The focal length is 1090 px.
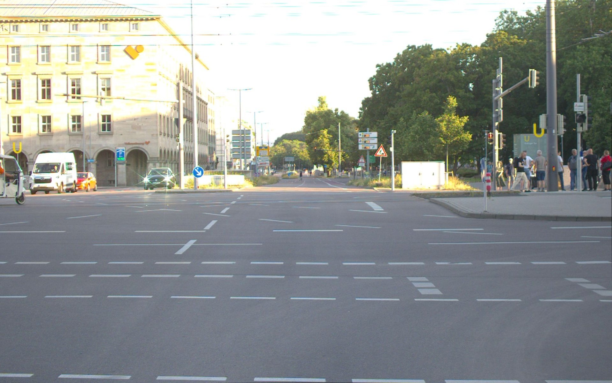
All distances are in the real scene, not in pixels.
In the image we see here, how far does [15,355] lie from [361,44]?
31.0 metres

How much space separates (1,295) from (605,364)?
23.1 ft

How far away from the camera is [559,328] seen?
10539mm

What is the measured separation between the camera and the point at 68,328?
10.2 metres

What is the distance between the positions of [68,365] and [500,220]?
18.1m

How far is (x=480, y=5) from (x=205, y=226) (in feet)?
52.9

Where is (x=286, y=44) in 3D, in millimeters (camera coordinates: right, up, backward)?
(-634, 5065, -38946)

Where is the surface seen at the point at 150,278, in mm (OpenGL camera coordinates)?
(-2028, -1188, -14460)

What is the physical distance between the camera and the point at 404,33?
3627 centimetres

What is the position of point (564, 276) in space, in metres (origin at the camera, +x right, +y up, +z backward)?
(3.59, -1.21, -15.01)

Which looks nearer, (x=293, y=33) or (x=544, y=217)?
(x=544, y=217)

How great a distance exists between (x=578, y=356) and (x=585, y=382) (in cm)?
106

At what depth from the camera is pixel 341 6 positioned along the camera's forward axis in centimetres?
3601

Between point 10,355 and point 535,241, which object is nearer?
point 10,355

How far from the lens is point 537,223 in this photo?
24026 millimetres

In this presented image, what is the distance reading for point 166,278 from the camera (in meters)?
14.5

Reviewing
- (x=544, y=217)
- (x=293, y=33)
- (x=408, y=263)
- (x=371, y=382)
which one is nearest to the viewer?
(x=371, y=382)

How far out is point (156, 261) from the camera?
55.1 ft

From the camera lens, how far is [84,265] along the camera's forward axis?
16081 mm

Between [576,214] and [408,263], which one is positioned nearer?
[408,263]

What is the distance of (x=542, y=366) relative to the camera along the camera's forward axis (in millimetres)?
8646

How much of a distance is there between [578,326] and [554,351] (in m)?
1.48

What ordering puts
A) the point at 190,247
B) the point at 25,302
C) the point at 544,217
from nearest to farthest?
the point at 25,302
the point at 190,247
the point at 544,217
